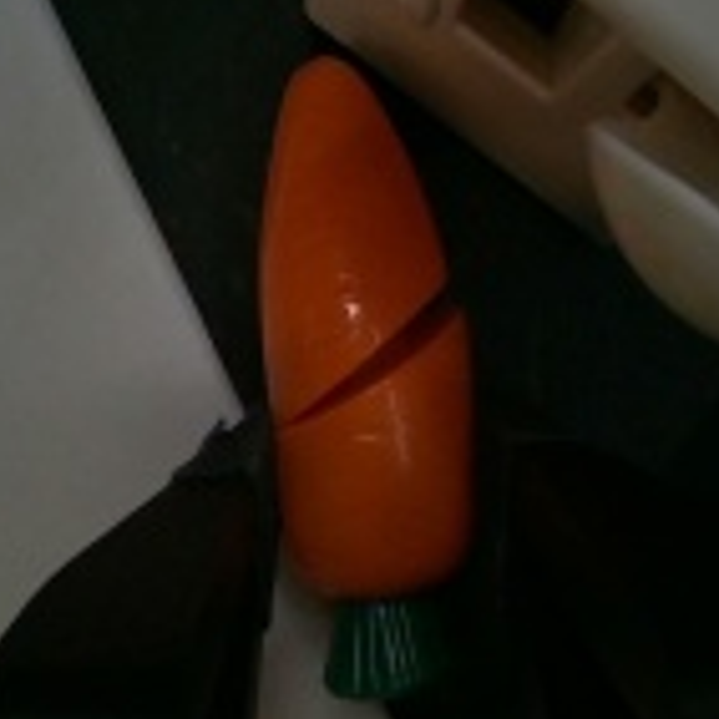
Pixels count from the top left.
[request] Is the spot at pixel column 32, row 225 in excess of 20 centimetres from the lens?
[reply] No
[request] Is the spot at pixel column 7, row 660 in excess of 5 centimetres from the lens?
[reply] Yes
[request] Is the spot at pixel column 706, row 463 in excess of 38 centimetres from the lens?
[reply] No
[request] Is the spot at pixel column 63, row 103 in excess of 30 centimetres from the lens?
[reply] No
